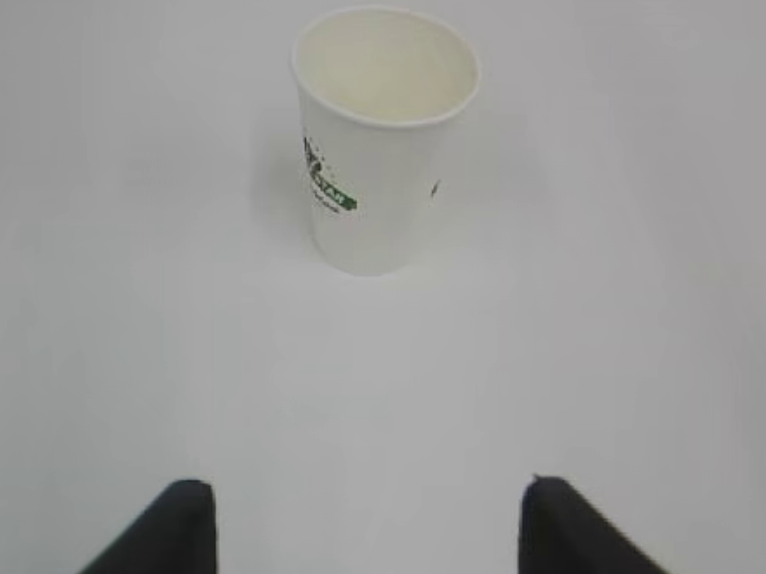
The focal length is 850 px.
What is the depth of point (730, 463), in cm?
40.4
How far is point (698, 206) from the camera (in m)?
0.514
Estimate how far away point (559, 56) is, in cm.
59.8
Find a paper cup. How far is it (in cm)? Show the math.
Pixel: (385, 77)
Edge pixels: (378, 8), (410, 260)
Size in pixels = sqrt((410 - 378)^2 + (260 - 8)^2) = 254 px
Actual size: about 12.9 cm
Distance = focal length * actual size / size in pixels = 850 * 12.9 / 254 = 43.2 cm
